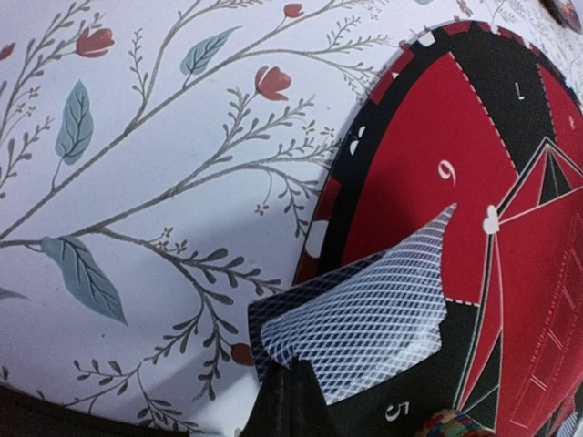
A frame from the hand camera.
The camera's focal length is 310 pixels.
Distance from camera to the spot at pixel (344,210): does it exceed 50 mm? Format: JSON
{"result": true}

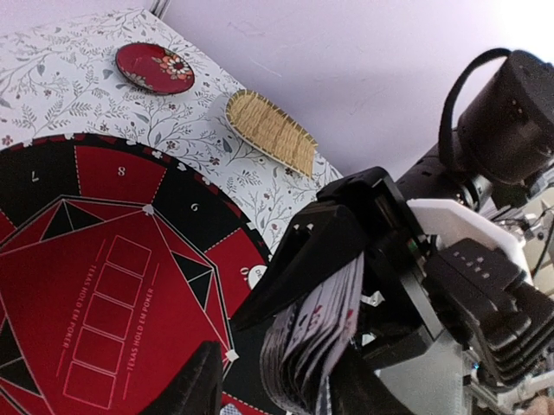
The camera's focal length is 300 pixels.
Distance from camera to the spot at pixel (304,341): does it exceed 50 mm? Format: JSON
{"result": true}

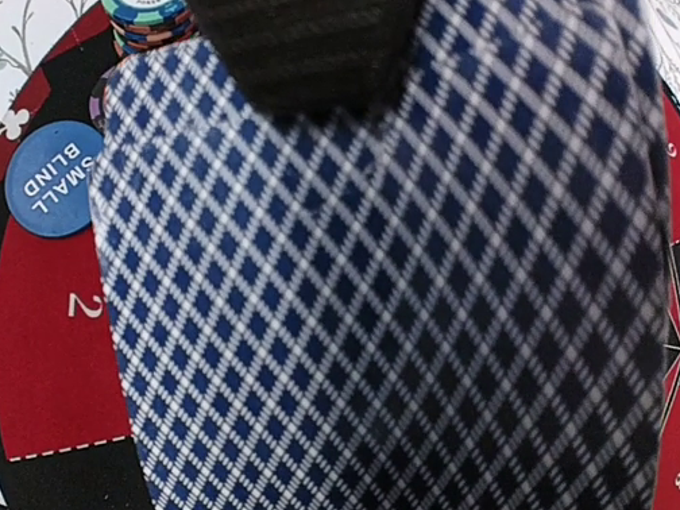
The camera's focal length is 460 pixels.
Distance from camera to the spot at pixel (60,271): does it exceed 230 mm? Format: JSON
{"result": false}

